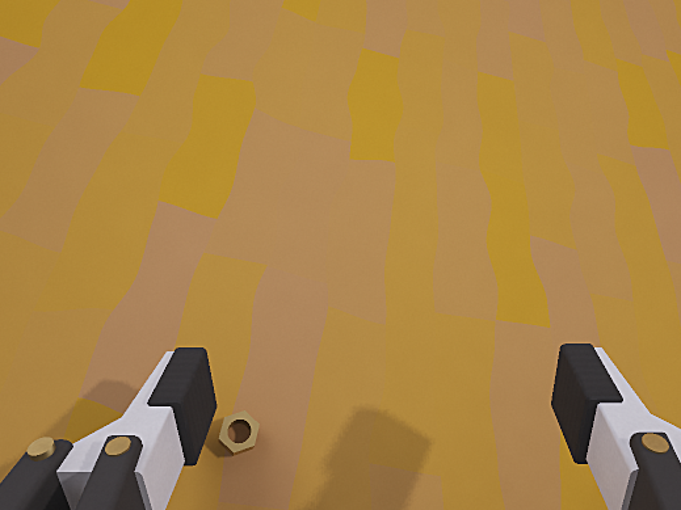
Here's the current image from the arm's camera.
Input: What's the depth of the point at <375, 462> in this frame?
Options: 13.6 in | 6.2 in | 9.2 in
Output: 6.2 in
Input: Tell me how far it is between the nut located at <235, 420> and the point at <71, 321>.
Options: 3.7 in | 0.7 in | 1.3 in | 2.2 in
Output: 2.2 in
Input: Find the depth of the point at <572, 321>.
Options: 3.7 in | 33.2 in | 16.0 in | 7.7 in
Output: 7.7 in
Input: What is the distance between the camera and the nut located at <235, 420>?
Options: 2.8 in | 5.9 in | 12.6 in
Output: 5.9 in
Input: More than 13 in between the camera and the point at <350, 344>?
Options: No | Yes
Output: No
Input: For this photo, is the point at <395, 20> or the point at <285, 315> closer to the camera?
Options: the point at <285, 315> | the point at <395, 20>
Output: the point at <285, 315>
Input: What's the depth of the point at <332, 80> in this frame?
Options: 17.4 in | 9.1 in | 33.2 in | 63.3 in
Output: 9.1 in
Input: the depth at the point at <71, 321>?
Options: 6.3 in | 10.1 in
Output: 6.3 in
